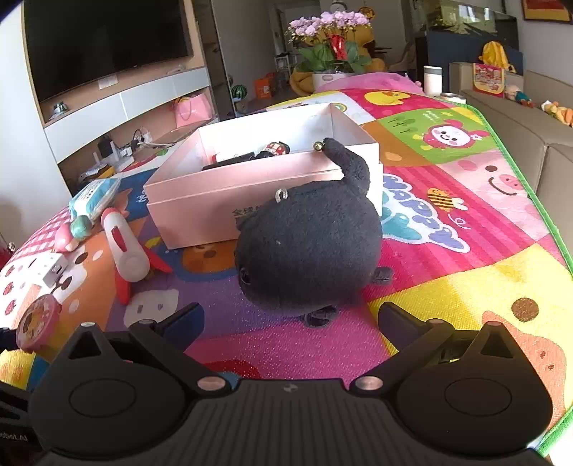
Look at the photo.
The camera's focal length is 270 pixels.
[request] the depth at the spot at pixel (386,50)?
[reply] 130.4 in
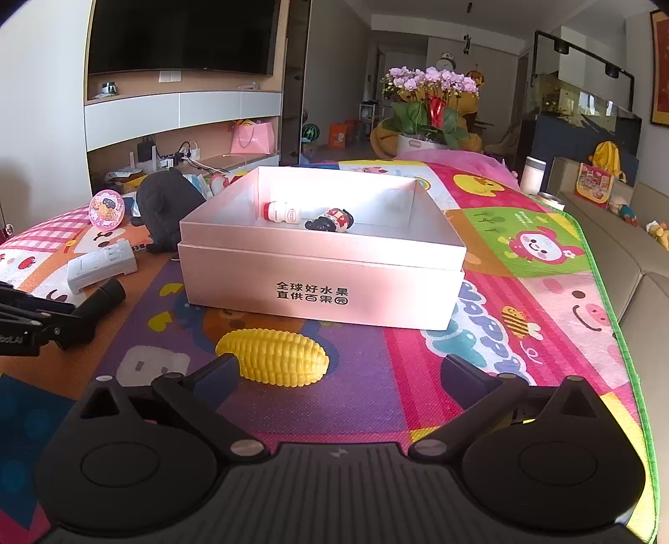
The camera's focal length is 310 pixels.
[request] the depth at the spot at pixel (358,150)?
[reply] 150.1 in
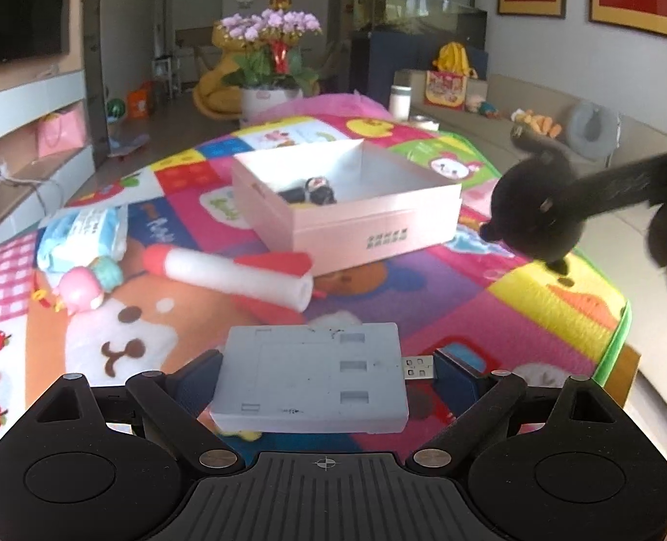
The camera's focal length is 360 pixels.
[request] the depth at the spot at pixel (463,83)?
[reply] 71.6 in
